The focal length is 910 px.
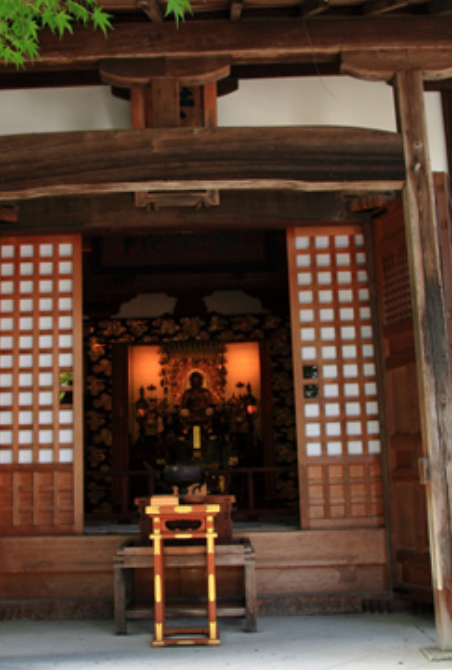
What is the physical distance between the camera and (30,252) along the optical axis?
24.5 ft

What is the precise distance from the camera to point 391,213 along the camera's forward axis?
22.5 ft

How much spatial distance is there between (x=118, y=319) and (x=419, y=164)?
731 cm

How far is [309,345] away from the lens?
23.9ft

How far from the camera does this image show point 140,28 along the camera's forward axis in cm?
575

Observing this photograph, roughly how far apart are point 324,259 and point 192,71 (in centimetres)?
216

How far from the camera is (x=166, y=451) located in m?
12.5

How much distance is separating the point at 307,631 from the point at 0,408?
296 centimetres

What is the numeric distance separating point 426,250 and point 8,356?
3.52 m

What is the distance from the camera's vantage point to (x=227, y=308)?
12578 millimetres

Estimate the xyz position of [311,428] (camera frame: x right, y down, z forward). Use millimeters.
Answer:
(668, 732, 7201)

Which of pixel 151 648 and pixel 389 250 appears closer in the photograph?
pixel 151 648

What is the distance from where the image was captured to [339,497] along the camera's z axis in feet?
23.2

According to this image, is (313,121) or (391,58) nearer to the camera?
(391,58)

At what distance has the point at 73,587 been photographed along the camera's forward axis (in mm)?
6933

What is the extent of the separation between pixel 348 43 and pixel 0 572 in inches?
180

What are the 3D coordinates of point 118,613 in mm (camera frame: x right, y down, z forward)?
(-717, 1840, 6098)

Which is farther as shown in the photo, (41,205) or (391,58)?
(41,205)

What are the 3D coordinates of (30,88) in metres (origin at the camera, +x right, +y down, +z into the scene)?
(-1.49, -1.88, 6.87)

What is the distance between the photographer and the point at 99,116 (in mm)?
6824

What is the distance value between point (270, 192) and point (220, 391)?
6.03m
